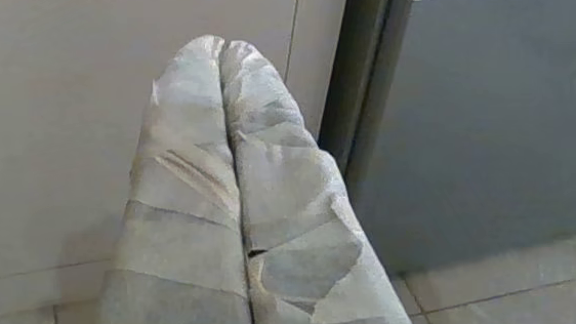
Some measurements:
* **farther item, the spot at x=529, y=130 vs the spot at x=365, y=54:** spot at x=529, y=130
* **lens-to-spot at x=463, y=87 distance (inches):** 35.5
* **the spot at x=83, y=157 camera distance (inches):** 34.6
* **depth order the spot at x=319, y=82 vs the spot at x=480, y=270 - farther:** spot at x=480, y=270
* **lens-to-spot at x=328, y=120 distance (inches):** 39.2
* **the spot at x=463, y=87 distance from the spot at x=480, y=270 (inches):** 19.5
